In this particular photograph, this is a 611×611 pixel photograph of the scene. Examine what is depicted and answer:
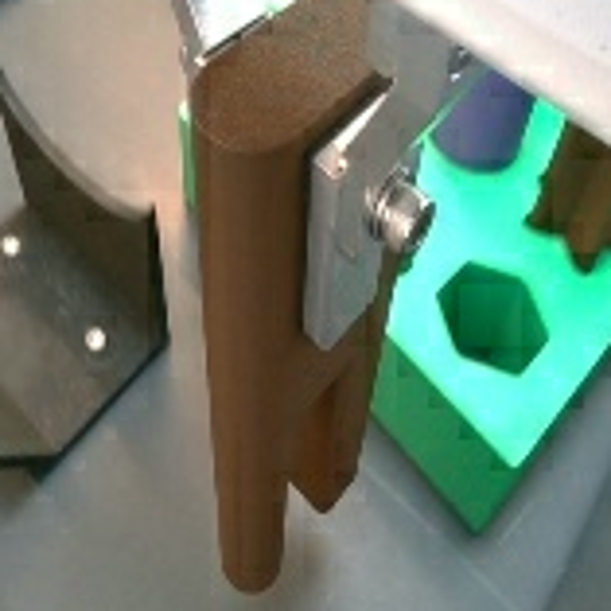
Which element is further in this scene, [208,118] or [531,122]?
[531,122]

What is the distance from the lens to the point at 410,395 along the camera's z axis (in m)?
0.288

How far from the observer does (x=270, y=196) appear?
0.385 ft

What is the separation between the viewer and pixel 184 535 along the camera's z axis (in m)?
0.277

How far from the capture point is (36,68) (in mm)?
439

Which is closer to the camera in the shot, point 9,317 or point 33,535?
point 33,535

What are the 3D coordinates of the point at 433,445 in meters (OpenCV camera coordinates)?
(0.060, 0.050, 0.289)

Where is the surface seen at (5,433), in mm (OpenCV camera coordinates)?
(-138, 44, 267)

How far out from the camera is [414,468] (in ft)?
1.001

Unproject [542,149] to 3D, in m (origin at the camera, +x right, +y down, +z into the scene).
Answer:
(0.132, -0.064, 0.355)

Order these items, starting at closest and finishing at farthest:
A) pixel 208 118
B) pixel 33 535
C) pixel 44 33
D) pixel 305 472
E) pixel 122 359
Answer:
pixel 208 118
pixel 305 472
pixel 33 535
pixel 122 359
pixel 44 33

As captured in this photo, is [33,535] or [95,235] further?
[95,235]

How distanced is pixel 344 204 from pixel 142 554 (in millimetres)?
200

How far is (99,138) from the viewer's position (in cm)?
40.8

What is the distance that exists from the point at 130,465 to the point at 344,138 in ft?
0.705

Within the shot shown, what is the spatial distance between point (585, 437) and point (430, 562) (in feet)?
0.343

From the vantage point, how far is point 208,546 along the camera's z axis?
10.81 inches

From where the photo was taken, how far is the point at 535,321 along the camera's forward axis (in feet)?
0.991

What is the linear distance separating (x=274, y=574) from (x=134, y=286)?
5.81 inches

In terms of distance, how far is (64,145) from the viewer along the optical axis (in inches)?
15.81

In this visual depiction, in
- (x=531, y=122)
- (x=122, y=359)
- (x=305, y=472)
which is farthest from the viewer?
(x=531, y=122)

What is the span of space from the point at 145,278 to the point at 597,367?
227 mm

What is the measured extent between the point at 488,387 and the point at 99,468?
0.608 feet
